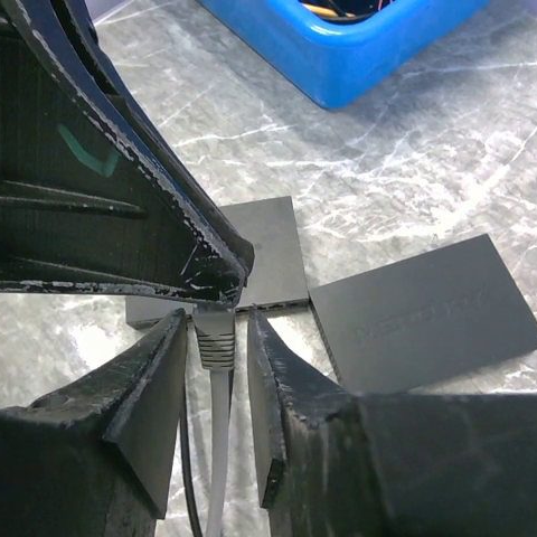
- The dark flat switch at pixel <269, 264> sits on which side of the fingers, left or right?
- Right
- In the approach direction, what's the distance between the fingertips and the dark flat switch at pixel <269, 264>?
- Roughly 16.5 cm
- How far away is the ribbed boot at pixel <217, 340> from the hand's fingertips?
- Roughly 1.1 cm
